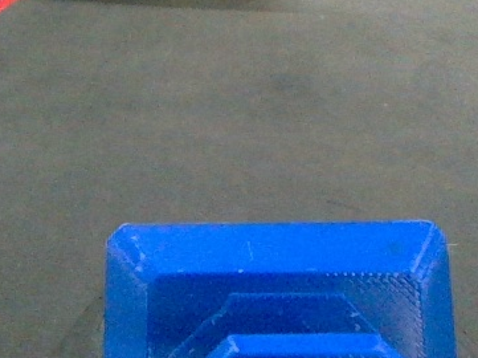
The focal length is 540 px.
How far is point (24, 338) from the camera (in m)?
0.36
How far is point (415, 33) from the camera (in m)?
0.98
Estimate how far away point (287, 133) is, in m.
0.63
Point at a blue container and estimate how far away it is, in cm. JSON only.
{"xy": [273, 349], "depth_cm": 6.2}
